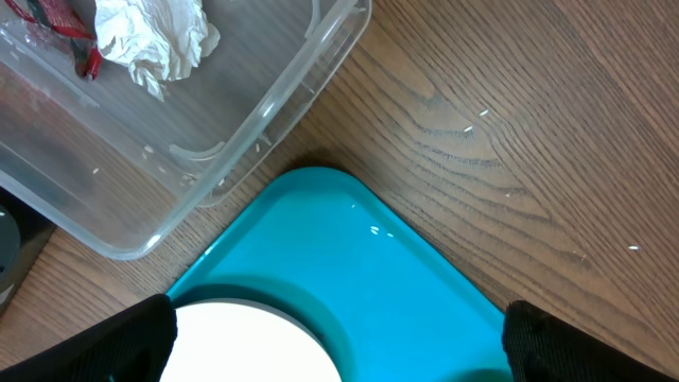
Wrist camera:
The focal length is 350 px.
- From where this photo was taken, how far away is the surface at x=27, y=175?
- 25.8 cm
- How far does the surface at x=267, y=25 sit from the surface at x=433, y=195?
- 16.7 cm
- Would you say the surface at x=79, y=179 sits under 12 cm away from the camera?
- no
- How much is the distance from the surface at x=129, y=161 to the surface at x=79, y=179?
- 4.4 cm
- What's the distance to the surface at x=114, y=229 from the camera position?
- 26.8 cm
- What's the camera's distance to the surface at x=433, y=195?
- 25.9 cm
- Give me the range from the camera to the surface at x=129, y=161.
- 25.4 cm
